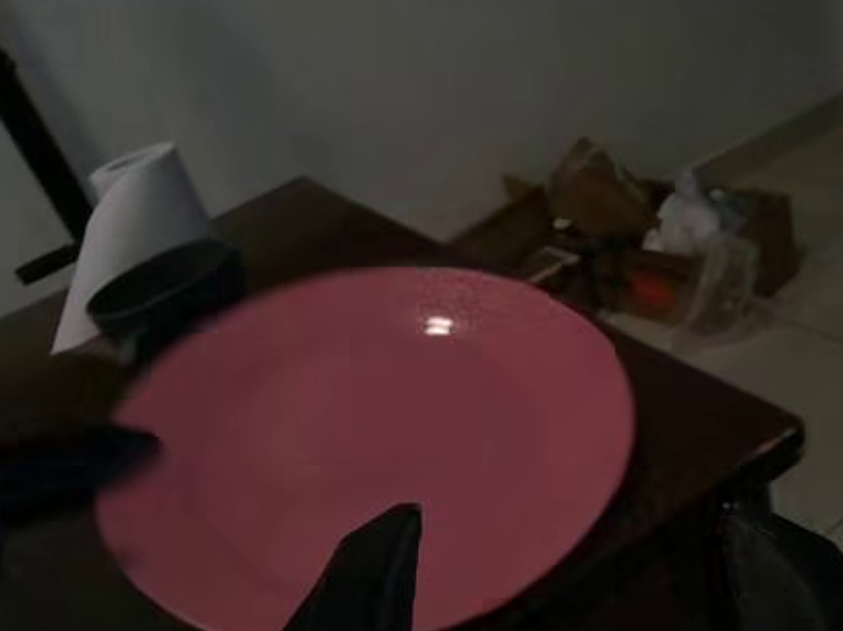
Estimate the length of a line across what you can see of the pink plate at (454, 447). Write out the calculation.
True size ≈ 19.9 cm
Endpoints: (147, 468), (633, 436)
Size in pixels = √((633 - 147)² + (468 - 436)²) = 487 px
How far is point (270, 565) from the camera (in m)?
0.312
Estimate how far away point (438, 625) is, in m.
0.273
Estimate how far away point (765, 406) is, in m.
0.324
